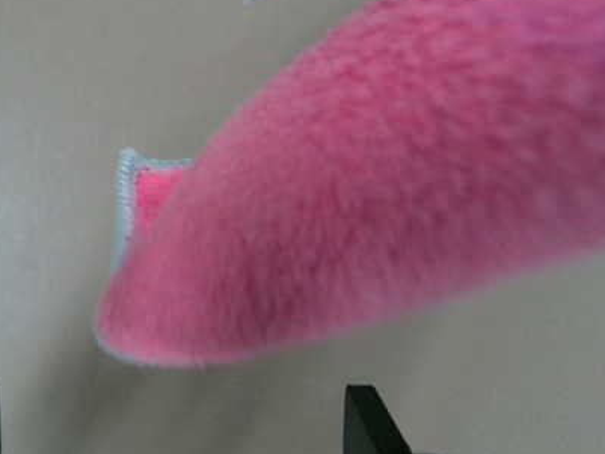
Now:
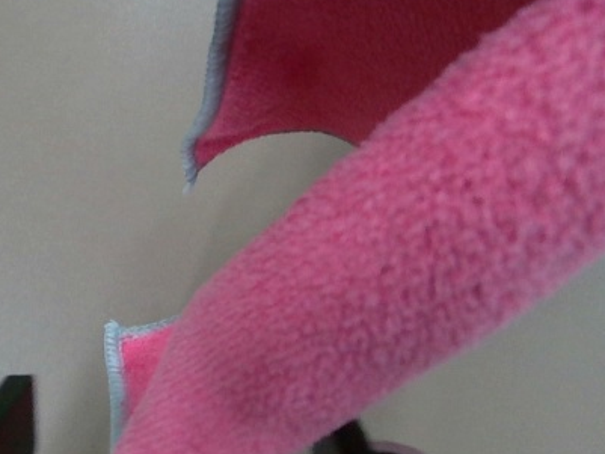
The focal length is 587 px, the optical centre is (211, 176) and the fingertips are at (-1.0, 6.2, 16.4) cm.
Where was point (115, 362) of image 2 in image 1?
[126, 194]
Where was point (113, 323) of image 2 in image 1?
[131, 151]
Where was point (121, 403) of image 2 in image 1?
[127, 238]
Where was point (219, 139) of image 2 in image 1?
out of view
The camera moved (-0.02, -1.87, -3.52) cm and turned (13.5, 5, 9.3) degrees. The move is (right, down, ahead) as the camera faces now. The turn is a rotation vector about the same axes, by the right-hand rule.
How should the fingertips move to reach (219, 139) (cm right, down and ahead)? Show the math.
Same point in image 1: out of view, so can't triangulate
Depth ≈ 21.3 cm
Right of the camera = (x − centre x) × depth / focal length = (219 − 211) × 21.3 / 587 = 0.3 cm
Down from the camera = (y − centre y) × depth / focal length = (139 − 176) × 21.3 / 587 = -1.3 cm
Offset = (right, down, depth) − fingertips = (0.3, -1.3, 21.3) − (-1.0, 6.2, 16.4) = (1.3, -7.5, 4.9) cm
If I closed now, would that point be between the fingertips? no
